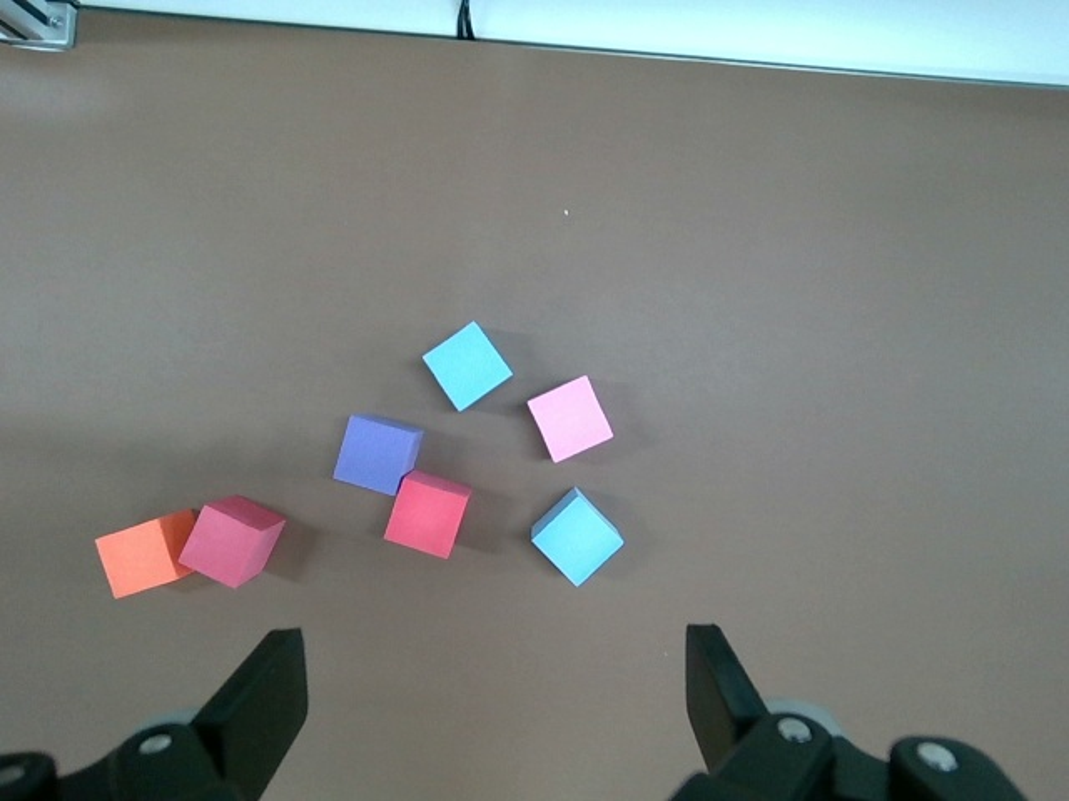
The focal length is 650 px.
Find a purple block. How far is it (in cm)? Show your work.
Location: (379, 449)
Opposite edges: (343, 444), (414, 464)
Span in pixels = √((414 − 343)² + (464 − 444)²) = 74 px
True span ≈ 6.7 cm
Depth = focal length × true span ÷ span in pixels = 650 × 6.7 ÷ 74 = 58.9 cm
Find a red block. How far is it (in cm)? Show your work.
Location: (428, 508)
Opposite edges: (415, 548), (439, 478)
Span in pixels = √((439 − 415)² + (548 − 478)²) = 74 px
True span ≈ 6.6 cm
Depth = focal length × true span ÷ span in pixels = 650 × 6.6 ÷ 74 = 58.0 cm
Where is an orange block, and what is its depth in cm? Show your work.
Location: (139, 554)
Opposite edges: (143, 525), (163, 583)
Span in pixels = √((163 − 143)² + (583 − 525)²) = 61 px
True span ≈ 5.7 cm
Depth = focal length × true span ÷ span in pixels = 650 × 5.7 ÷ 61 = 60.7 cm
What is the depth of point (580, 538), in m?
0.587
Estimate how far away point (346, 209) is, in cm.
64.0
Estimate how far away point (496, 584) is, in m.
0.647
